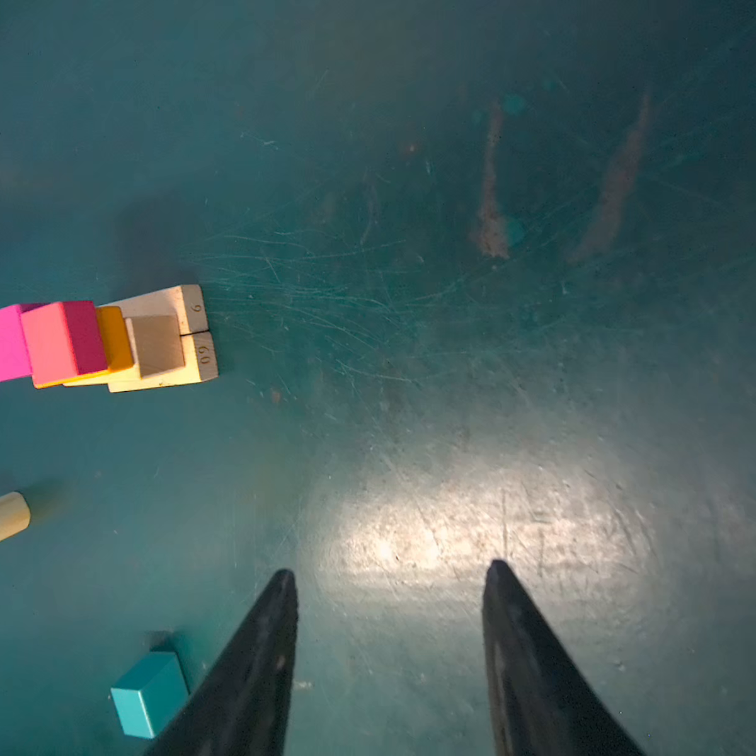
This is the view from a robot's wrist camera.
> Turn the picture a quarter turn counterclockwise: would the magenta cube at (4, 321) be above or below the teal cube at (150, 691)?
below
> At a constant speed, which of the red cube at (62, 332) or the teal cube at (150, 691) would the camera reach sooner if heading straight for it?
the red cube
> Of the two ends of the x-interval covering the magenta cube at (4, 321) and the teal cube at (150, 691), which, right or left, is set by the teal cube at (150, 691)?
right
> Which fits the blank to make this false, farther from or closer to: 'the red cube at (62, 332) is ___ the camera than the teal cube at (150, 691)'?
farther from
